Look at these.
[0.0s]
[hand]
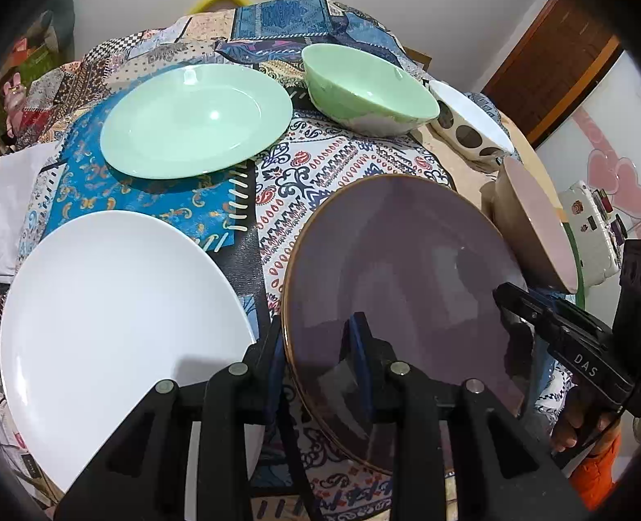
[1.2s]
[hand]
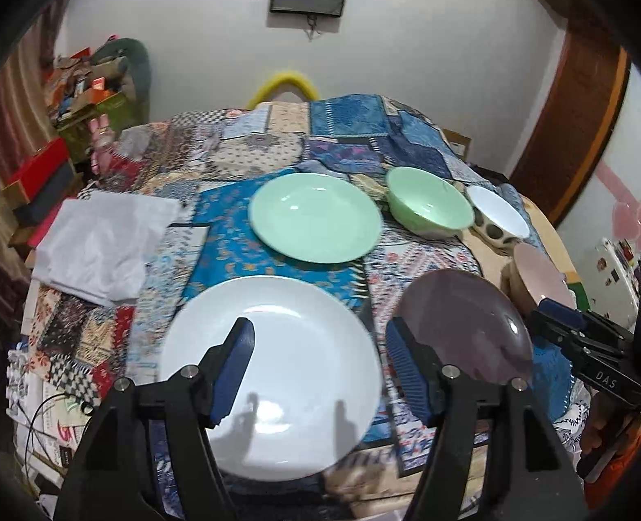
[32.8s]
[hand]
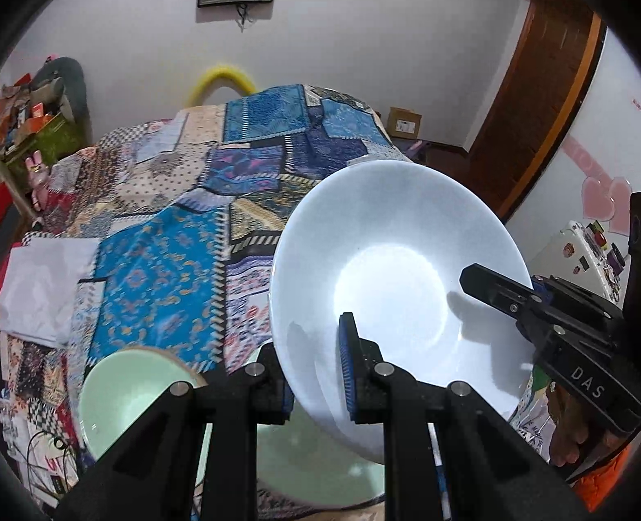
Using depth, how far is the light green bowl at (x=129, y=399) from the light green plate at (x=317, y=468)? roughly 20.5 centimeters
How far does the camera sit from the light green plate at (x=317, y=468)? Depth: 17.2 centimeters.
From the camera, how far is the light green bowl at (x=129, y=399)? That's 17.8 centimeters.
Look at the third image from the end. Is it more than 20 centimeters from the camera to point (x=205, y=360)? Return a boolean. False
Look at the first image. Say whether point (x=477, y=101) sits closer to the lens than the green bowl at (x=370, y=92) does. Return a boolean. False
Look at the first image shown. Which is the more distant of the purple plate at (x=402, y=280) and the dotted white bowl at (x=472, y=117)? I think the dotted white bowl.
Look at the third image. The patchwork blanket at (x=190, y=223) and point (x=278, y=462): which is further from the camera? The patchwork blanket at (x=190, y=223) is deeper.
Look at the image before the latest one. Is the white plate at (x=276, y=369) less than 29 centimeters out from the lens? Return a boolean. True
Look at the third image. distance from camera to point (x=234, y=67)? Somewhere near 105.3 centimeters.
